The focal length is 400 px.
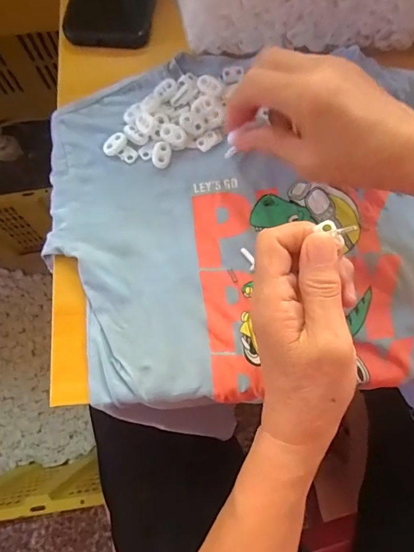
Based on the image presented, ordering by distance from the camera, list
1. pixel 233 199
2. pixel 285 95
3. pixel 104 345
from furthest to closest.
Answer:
pixel 233 199 > pixel 104 345 > pixel 285 95

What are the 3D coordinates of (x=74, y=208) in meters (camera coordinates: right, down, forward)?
(-0.106, -0.055, 0.325)

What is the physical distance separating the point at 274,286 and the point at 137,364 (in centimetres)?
12.2

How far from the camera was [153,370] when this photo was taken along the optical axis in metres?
0.291

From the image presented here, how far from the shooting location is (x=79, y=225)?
1.044ft

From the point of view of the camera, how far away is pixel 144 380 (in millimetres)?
289

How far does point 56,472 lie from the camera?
0.721 metres

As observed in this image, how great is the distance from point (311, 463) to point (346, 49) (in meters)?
0.326

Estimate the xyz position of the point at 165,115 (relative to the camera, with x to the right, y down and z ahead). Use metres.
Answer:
(-0.035, -0.134, 0.339)

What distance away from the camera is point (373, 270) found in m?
0.303

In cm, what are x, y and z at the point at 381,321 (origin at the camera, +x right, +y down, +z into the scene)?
(12.5, 3.2, 29.0)

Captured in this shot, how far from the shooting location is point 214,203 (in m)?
0.325

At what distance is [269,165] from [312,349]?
16.9 cm

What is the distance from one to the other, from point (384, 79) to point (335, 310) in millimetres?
231

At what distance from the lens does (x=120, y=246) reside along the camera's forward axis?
312 millimetres

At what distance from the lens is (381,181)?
0.838 ft

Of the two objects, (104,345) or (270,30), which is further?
(270,30)

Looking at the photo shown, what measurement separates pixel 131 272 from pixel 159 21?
242 millimetres

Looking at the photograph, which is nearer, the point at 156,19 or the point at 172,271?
the point at 172,271

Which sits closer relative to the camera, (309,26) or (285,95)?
(285,95)

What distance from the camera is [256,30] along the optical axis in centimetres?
33.5

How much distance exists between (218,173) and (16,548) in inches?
31.28

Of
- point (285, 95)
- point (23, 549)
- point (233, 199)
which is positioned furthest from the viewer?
point (23, 549)
